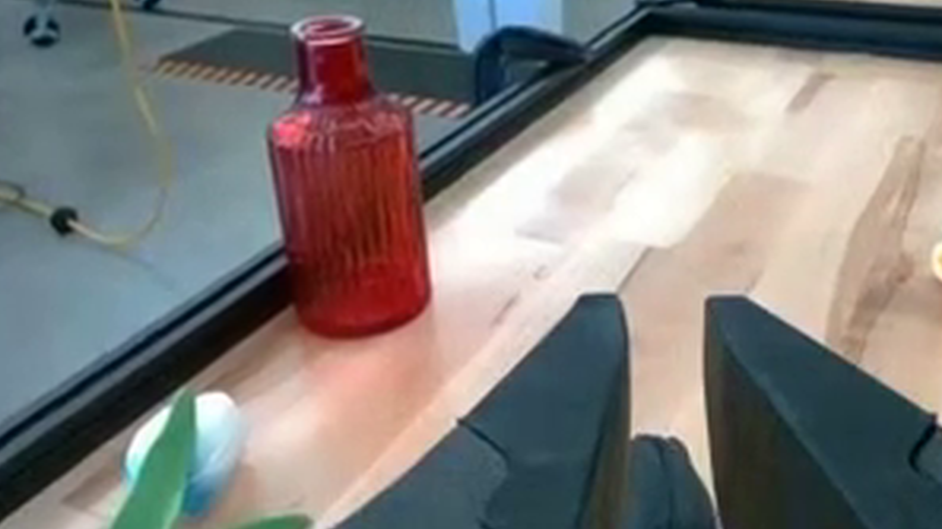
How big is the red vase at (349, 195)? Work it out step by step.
Actual size: about 13.3 cm
Edge pixels: (320, 16), (373, 334)
Apparent size = sqrt((373 - 320)^2 + (334 - 16)^2) = 322 px
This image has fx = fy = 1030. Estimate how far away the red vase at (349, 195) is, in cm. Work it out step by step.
Depth = focal length * actual size / apparent size = 1030 * 13.3 / 322 = 42.5 cm
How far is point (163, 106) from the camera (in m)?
3.052
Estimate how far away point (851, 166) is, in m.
0.563
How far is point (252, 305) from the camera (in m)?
0.432
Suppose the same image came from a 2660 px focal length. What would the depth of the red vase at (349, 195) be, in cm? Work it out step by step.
Depth = focal length * actual size / apparent size = 2660 * 13.3 / 322 = 109.9 cm
